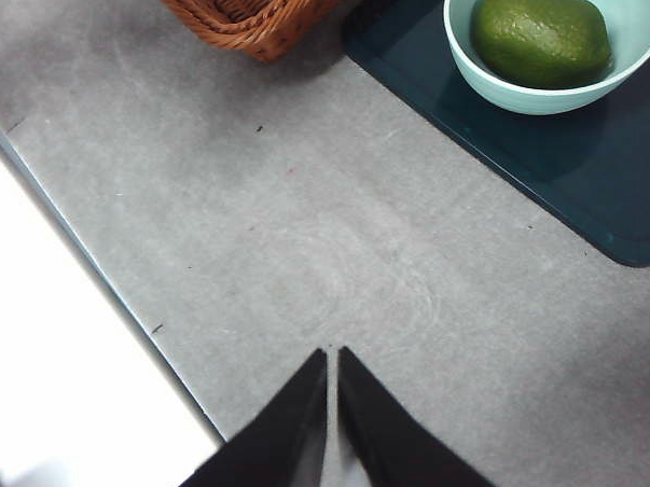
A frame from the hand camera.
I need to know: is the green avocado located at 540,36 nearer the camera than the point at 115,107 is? Yes.
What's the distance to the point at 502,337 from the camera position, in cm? 28.5 cm.
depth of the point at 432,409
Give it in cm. Approximately 28.1 cm.
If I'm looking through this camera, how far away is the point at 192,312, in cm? Maybe 32.6 cm.
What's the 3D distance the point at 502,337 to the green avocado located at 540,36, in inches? Approximately 6.9 in.
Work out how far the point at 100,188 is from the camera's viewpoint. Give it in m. Looks like 0.369 m.
